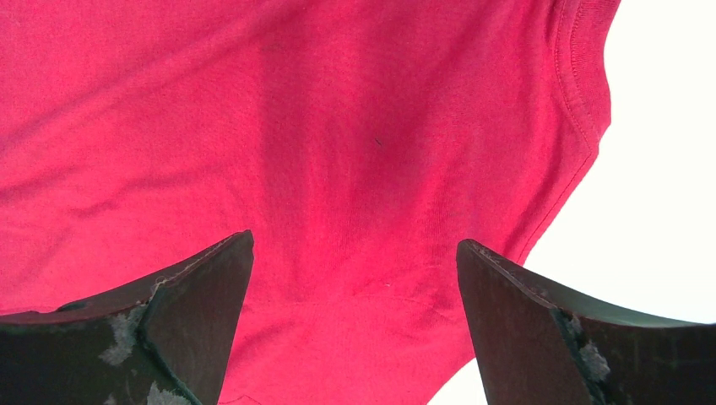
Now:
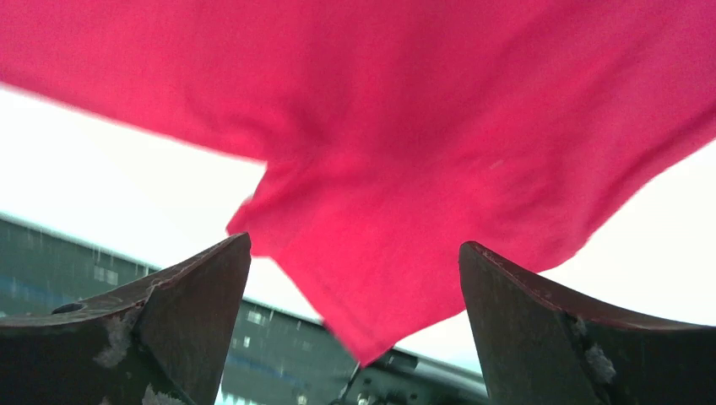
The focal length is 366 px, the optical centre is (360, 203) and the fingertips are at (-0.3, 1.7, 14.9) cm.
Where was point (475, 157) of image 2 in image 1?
[366, 285]
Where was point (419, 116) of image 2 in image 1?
[307, 266]
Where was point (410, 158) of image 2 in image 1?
[315, 299]
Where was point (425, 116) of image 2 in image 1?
[311, 265]
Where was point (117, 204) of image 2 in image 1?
out of view
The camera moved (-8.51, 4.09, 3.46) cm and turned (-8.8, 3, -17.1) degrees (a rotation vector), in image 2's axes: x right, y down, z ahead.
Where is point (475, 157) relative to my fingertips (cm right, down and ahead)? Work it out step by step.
Same point in image 1: (366, 285)
Lens distortion: small
Without the rotation = (366, 285) rotated by (8.8, -3, 17.1) degrees = (331, 224)
Shift in x = 331 - 475 = -144 px
Pixels from centre = 331 - 360 = -29 px
Depth = (focal length · move right - pixels from centre · move ahead) / shift = (366 · (-8.51) - (-29) · 3.46) / (-144) = (-3114.66 - (-100.34)) / (-144) = -3014.32 / (-144) = 20.9 cm
Right of the camera = (x - centre x) · depth / focal length = (475 - 360) · 20.9 / 366 = 6.6 cm
Down from the camera = (y - centre y) · depth / focal length = (157 - 203) · 20.9 / 366 = -2.6 cm
From the fingertips = (right, down, depth) - fingertips = (6.6, -2.6, 20.9) - (-0.3, 1.7, 14.9) = (6.9, -4.3, 6.0) cm
If I closed now, would that point be between the fingertips? no
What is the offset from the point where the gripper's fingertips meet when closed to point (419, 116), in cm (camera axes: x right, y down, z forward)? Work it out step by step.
Same point in image 1: (307, 266)
Lens distortion: small
Without the rotation = (307, 266) rotated by (8.8, -3, 17.1) degrees = (280, 189)
Shift in x = 280 - 419 = -139 px
Pixels from centre = 280 - 360 = -80 px
Depth = (focal length · move right - pixels from centre · move ahead) / shift = (366 · (-8.51) - (-80) · 3.46) / (-139) = (-3114.66 - (-276.8)) / (-139) = -2837.86 / (-139) = 20.4 cm
Right of the camera = (x - centre x) · depth / focal length = (419 - 360) · 20.4 / 366 = 3.3 cm
Down from the camera = (y - centre y) · depth / focal length = (116 - 203) · 20.4 / 366 = -4.8 cm
From the fingertips = (right, down, depth) - fingertips = (3.3, -4.8, 20.4) - (-0.3, 1.7, 14.9) = (3.6, -6.5, 5.5) cm
If I closed now, would that point be between the fingertips? no
